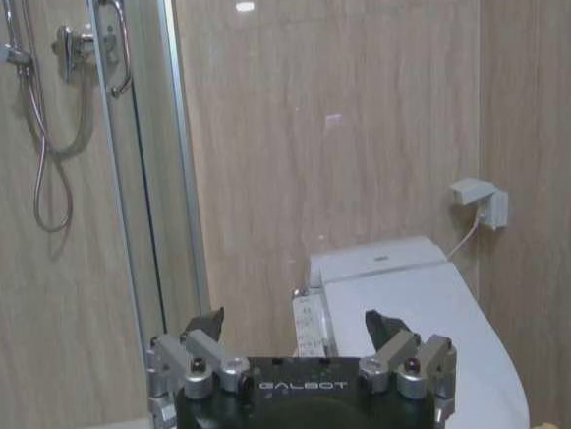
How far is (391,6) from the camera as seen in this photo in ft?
3.731

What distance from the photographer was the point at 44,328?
3.692 feet

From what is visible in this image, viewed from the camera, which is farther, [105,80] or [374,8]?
[374,8]

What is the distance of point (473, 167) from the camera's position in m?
1.193

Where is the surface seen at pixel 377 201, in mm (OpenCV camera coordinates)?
(341, -36, 1182)

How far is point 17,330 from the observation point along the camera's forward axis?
1.116m

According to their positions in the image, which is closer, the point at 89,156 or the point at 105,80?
the point at 105,80

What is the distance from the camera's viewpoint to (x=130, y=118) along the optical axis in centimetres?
73.7

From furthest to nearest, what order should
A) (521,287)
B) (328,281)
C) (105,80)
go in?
(521,287) > (328,281) > (105,80)

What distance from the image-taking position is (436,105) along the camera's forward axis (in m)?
1.150

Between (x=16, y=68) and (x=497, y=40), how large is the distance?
1572 millimetres

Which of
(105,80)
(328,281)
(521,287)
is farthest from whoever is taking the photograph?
(521,287)

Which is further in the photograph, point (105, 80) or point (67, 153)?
point (67, 153)

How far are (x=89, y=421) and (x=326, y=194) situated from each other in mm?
1075

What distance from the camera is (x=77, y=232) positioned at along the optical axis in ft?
3.628

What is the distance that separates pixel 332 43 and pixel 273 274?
2.125ft

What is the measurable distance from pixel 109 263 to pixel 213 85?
0.597 m

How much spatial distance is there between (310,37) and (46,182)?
97.3 centimetres

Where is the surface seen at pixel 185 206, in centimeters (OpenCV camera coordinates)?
(-34.9, -2.1, 111.1)

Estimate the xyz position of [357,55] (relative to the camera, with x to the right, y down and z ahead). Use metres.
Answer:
(0.248, -0.412, 1.112)

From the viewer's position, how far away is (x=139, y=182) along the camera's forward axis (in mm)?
744

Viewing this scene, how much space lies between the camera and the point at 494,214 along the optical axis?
1.072 m

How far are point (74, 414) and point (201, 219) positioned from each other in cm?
71.7
